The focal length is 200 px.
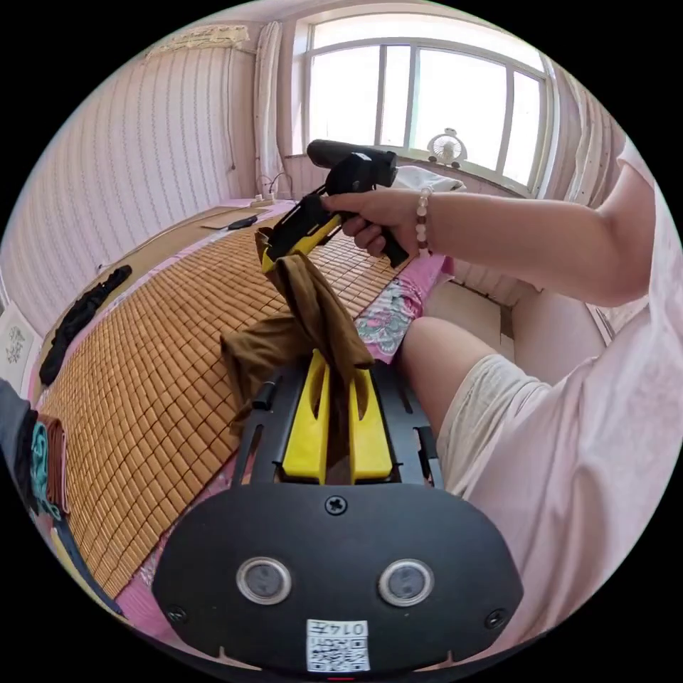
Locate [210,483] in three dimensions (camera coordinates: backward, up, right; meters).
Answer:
(-0.259, -0.240, -0.237)

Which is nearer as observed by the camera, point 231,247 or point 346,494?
point 346,494

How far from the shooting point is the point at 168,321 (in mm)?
503

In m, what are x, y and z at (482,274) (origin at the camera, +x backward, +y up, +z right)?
(-1.573, 0.697, 1.323)

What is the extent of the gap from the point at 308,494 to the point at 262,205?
6.133ft

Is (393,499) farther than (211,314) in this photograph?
No

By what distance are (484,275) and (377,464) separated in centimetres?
213.7

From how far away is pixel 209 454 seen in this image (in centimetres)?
29.0

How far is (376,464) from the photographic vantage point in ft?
0.206

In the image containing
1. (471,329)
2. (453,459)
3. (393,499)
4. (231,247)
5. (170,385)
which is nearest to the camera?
(393,499)

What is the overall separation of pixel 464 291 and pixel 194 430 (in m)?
2.217

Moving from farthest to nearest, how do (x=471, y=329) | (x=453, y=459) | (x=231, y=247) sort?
(x=471, y=329) → (x=231, y=247) → (x=453, y=459)

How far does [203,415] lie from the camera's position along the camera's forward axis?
0.335 meters

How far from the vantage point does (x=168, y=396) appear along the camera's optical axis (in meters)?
0.346

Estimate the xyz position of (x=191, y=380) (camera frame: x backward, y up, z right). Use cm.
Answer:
(-38.0, -7.6, -34.9)

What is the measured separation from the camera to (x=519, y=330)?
1337mm

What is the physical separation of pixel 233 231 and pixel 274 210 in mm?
430

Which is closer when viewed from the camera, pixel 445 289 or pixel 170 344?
pixel 170 344

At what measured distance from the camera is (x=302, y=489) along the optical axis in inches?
1.92

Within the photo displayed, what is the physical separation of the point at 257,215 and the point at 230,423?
1378 mm

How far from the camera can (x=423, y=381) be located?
40.6 cm

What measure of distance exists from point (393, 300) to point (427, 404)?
13.04 inches

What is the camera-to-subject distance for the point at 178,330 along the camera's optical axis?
0.481 meters
